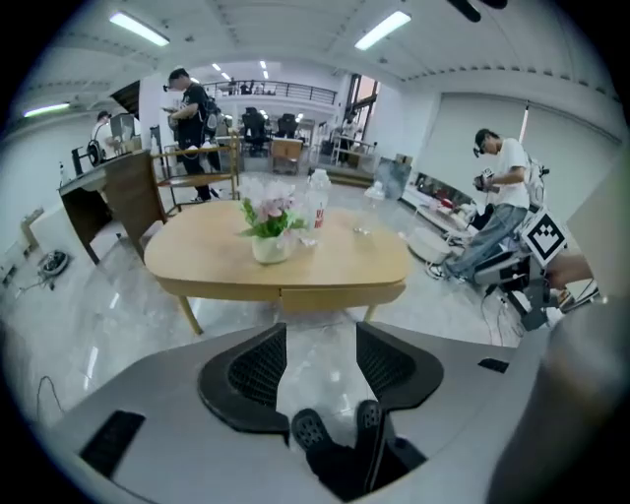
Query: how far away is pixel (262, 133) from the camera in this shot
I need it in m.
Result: 2.92 m
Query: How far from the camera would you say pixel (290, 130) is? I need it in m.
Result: 3.01 m
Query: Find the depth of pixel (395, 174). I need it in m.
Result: 2.58 m
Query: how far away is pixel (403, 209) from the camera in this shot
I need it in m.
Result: 2.55 m
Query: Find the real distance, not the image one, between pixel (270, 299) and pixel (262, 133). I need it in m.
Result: 4.09 m
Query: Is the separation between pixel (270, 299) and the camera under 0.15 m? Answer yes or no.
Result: no
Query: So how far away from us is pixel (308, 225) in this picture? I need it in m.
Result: 0.43 m
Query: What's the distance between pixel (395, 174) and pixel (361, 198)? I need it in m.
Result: 0.95 m
